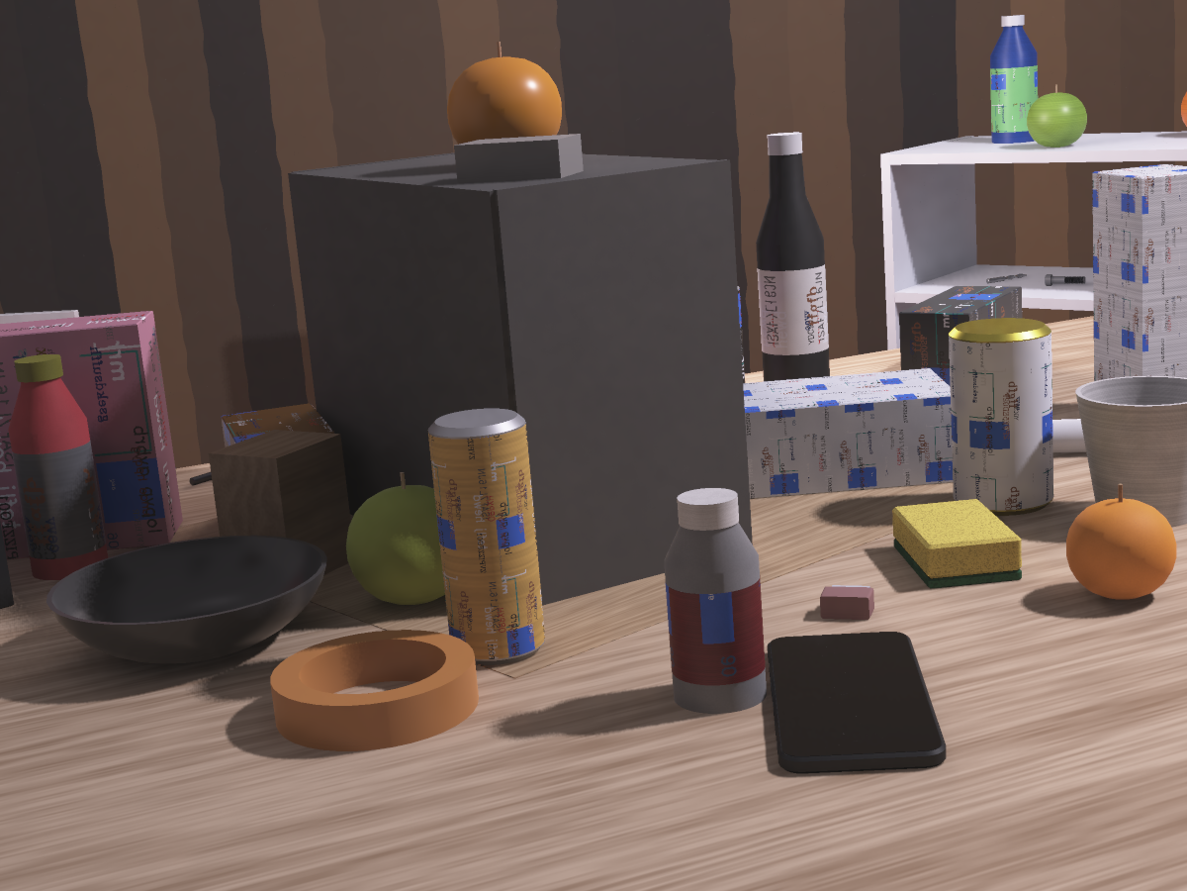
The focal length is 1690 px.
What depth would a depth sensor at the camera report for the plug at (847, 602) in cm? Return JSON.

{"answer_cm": 95.3}

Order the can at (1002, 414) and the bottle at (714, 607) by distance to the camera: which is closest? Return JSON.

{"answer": "bottle"}

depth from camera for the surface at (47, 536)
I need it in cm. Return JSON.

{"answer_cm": 114.2}

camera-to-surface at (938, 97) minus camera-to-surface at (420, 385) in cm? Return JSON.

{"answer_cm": 287.8}

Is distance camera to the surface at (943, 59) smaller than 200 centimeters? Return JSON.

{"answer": false}

